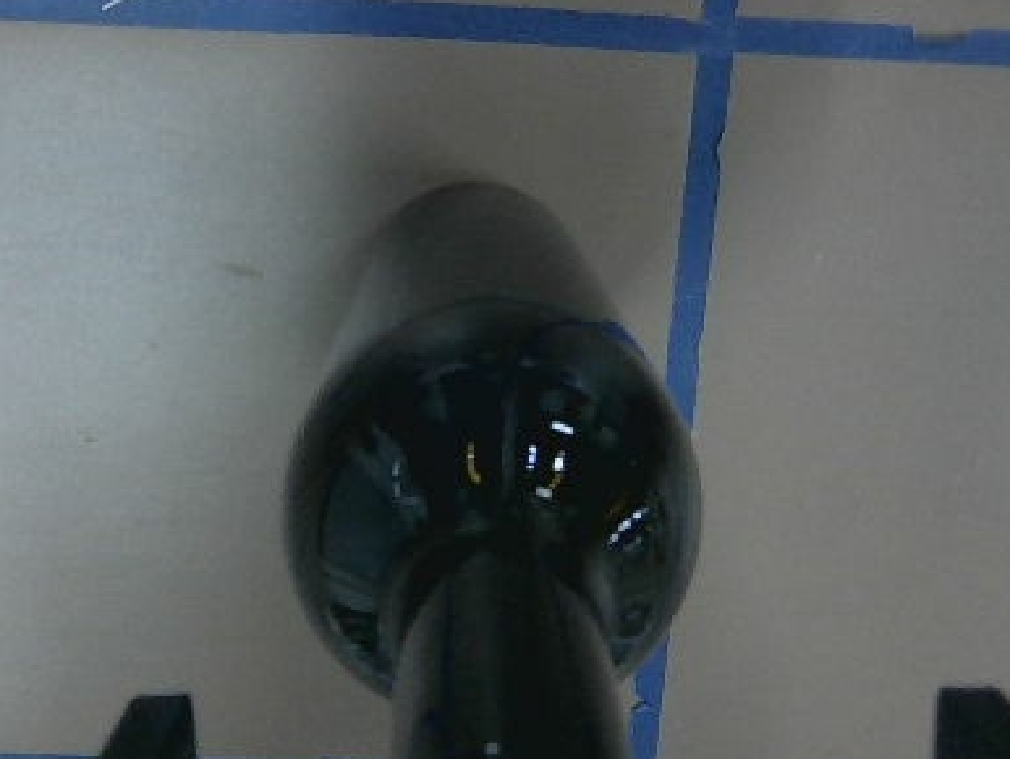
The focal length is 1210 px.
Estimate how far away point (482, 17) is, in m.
0.334
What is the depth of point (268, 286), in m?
0.351
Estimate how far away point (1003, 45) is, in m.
0.338
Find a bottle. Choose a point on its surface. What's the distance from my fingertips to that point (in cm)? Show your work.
Where the fingertips would meet: at (556, 719), depth ≈ 16.0 cm
Bottle: at (493, 482), depth ≈ 17.5 cm
Forward = object depth - fingertip depth = 17.5 - 16.0 = 1.5 cm
Right of the fingertips ≈ -0.8 cm
Down from the fingertips ≈ -2.9 cm
Distance = √(forward² + right² + down²) = √(1.5² + (-0.8)² + (-2.9)²) = 3.4 cm
